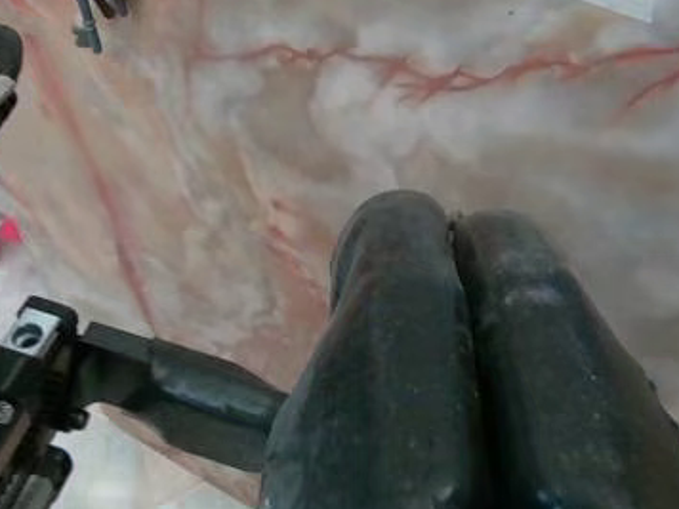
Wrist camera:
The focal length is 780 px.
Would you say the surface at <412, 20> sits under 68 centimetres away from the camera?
yes
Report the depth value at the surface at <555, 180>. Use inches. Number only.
11.4
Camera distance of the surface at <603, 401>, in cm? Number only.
6.1
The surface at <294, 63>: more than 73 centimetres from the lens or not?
no
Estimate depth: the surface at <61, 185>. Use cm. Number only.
54.4
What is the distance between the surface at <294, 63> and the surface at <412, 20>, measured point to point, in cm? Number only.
7.0
